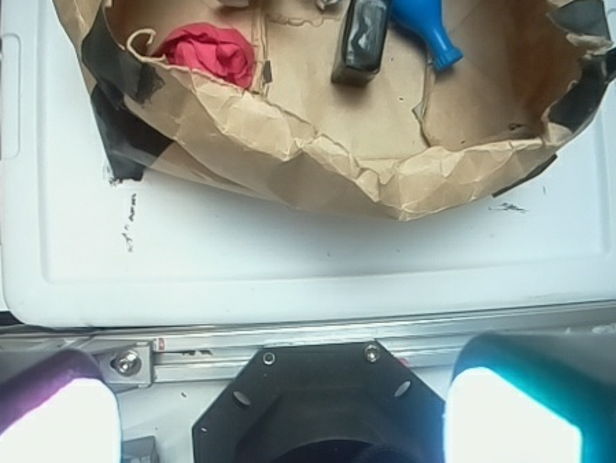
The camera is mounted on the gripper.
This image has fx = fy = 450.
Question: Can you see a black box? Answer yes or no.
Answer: yes

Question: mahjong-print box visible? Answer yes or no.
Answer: no

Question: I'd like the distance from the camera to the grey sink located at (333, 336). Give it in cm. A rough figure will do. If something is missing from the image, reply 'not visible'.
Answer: not visible

